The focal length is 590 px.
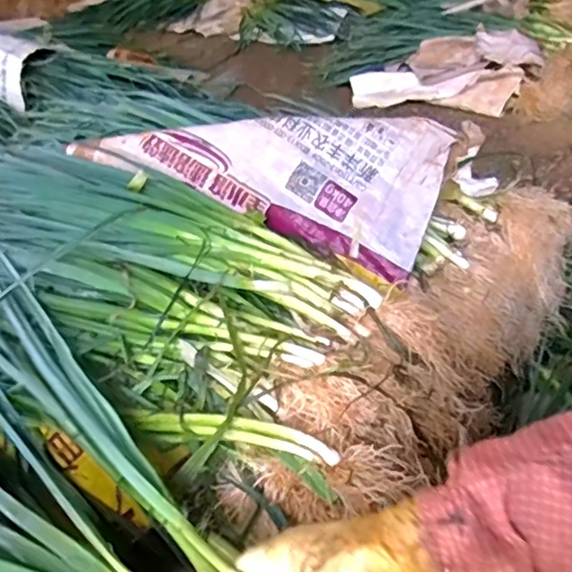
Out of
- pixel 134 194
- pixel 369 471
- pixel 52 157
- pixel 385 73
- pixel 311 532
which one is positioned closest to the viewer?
pixel 311 532

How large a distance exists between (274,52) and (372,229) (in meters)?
2.045

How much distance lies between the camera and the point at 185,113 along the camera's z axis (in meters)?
0.837

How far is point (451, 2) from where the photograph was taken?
2056 mm

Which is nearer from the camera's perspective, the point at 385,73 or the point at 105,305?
the point at 105,305

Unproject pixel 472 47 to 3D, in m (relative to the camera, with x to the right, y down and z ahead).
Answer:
(0.595, -0.762, 1.869)

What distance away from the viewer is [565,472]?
307 mm

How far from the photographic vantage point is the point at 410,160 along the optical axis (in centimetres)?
68.7

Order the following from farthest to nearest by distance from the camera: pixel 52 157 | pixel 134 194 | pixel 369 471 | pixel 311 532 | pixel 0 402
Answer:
pixel 52 157 > pixel 134 194 > pixel 0 402 > pixel 369 471 > pixel 311 532

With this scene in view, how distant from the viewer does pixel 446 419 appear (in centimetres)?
61.2

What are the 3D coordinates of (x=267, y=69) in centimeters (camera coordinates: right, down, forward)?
(-7.7, -88.0, 237.5)

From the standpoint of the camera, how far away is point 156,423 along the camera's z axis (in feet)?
1.827

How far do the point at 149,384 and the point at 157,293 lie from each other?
9.7cm

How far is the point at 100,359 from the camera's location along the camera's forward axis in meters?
0.630

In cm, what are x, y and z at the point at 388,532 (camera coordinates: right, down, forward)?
(5.9, 14.3, 33.9)

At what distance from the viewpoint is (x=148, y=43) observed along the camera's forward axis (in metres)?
2.558

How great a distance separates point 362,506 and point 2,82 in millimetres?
1178

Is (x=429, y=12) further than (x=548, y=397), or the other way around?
(x=429, y=12)

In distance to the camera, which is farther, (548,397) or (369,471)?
(548,397)

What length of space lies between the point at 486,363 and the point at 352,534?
0.394 m

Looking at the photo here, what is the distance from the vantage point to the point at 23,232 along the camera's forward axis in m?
0.734

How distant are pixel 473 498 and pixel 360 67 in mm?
1940

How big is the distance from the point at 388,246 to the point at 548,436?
1.240 feet
